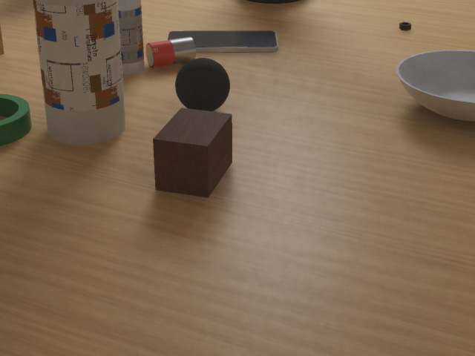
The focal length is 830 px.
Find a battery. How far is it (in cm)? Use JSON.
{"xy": [170, 52], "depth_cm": 111.5}
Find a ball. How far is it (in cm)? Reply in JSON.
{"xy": [202, 84], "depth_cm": 94.9}
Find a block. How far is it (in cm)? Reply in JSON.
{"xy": [193, 152], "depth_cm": 78.9}
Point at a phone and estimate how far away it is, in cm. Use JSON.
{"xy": [230, 41], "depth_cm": 119.9}
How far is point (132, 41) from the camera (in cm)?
108.5
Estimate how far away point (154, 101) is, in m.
1.020
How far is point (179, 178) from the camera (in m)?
0.807
